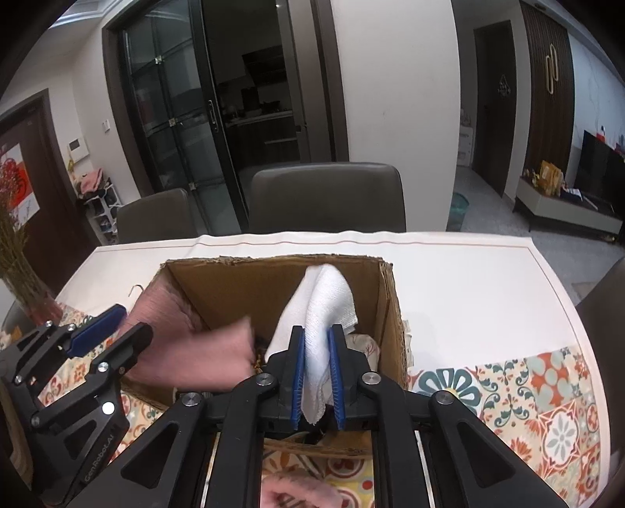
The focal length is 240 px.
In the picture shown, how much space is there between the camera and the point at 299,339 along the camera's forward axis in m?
0.10

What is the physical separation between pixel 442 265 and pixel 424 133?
37.34 inches

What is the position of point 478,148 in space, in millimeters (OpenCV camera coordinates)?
(2145, -1593, 2353)

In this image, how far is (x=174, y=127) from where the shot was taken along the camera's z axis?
3.878 ft

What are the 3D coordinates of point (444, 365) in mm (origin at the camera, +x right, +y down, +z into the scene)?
(162, 121, 257)

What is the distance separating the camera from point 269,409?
0.215 feet

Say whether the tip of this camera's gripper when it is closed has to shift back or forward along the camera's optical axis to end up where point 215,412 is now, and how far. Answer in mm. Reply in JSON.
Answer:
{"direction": "back", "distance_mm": 66}

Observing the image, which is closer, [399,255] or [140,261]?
[399,255]

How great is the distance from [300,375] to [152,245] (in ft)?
2.29

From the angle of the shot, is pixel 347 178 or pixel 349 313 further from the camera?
pixel 347 178

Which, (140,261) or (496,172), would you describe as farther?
(496,172)

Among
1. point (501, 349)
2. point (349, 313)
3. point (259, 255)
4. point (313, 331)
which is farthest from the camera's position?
point (259, 255)

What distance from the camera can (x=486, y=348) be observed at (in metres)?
0.26

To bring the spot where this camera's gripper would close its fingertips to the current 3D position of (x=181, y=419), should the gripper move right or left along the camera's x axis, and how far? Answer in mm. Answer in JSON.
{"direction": "left", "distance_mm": 40}

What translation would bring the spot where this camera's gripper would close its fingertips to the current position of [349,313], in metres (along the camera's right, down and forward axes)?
(0.019, -0.009, 0.015)

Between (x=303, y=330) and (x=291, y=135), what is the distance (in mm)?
3265

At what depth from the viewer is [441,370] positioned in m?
0.25

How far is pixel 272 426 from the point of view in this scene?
6.4 cm

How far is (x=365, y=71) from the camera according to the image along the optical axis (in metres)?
0.82

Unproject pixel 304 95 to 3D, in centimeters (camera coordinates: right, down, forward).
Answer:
(-6.8, -99.3, 112.2)

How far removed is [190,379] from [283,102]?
3608mm

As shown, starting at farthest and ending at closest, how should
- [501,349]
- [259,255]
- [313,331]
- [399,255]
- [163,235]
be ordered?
[163,235] > [259,255] > [399,255] > [501,349] > [313,331]

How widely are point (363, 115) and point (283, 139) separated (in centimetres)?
223.0

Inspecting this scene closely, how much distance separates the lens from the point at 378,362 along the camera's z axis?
204mm

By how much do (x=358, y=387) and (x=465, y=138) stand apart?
358.1 centimetres

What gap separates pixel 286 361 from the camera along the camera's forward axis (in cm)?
8.7

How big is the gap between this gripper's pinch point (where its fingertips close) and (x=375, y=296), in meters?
0.11
